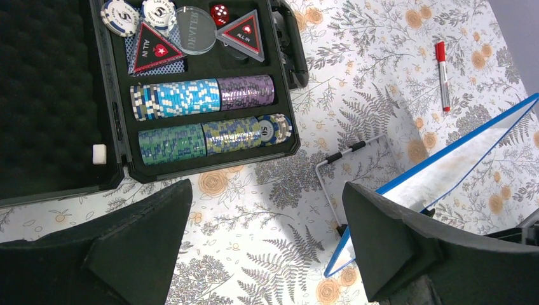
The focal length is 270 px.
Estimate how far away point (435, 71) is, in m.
0.534
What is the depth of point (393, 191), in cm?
24.6
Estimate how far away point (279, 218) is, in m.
0.396
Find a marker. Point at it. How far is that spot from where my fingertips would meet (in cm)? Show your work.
Where the fingertips would meet: at (266, 189), depth ~ 14.9 cm
Marker: at (440, 46), depth ~ 53.5 cm
Ahead = object depth - fingertip depth = 53.5 - 14.9 = 38.6 cm
Right of the fingertips ~ 33.9 cm
Down from the fingertips ~ -23.5 cm
Total distance = sqrt(ahead**2 + right**2 + down**2) = sqrt(38.6**2 + 33.9**2 + (-23.5)**2) = 56.5 cm
